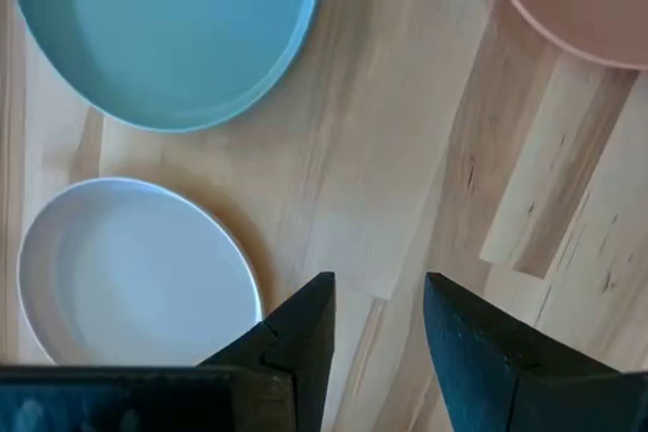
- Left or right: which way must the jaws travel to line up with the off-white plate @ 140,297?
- My answer: left.
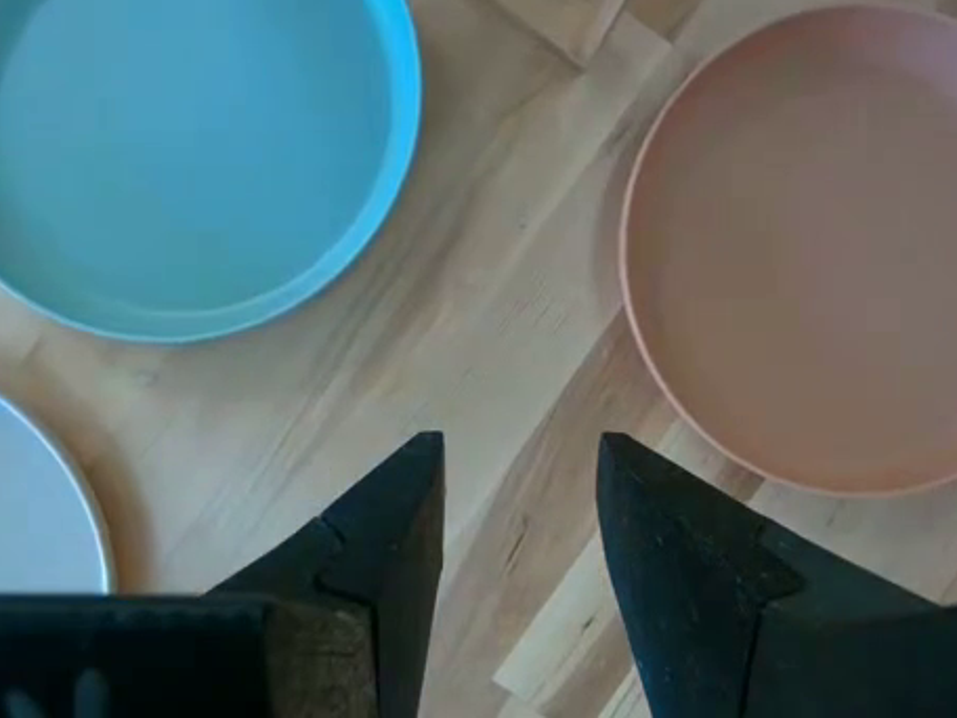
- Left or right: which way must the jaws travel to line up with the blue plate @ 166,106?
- My answer: left.
